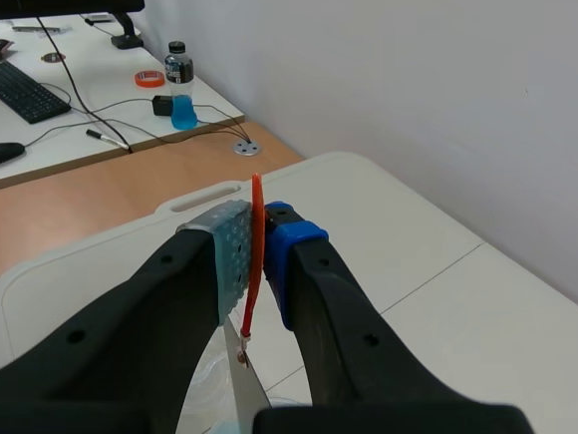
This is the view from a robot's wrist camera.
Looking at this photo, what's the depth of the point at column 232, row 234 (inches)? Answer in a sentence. The point at column 232, row 234 has a depth from the camera of 4.4 inches.
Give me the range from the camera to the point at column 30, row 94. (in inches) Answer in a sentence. Along the camera's viewing axis, the point at column 30, row 94 is 44.0 inches out.
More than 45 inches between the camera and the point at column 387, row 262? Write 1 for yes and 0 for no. 0
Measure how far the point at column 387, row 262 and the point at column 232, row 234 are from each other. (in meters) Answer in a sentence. A string stretched from the point at column 387, row 262 to the point at column 232, row 234 would measure 0.397 meters.
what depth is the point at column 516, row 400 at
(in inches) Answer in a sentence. From the viewpoint of this photo, the point at column 516, row 400 is 14.3 inches away.
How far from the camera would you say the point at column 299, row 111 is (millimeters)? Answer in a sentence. From where the picture was taken, the point at column 299, row 111 is about 972 millimeters away.
